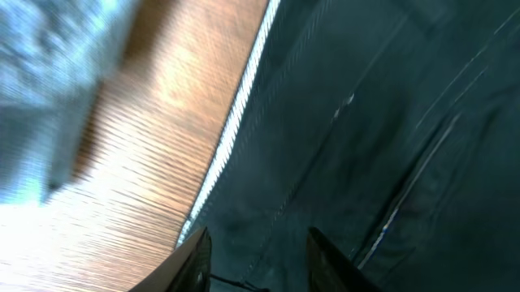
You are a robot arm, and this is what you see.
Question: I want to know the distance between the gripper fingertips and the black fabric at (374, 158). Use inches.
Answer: 3.4 inches

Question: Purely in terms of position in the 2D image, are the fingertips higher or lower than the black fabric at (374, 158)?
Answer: lower

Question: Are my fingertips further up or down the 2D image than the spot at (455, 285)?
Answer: up

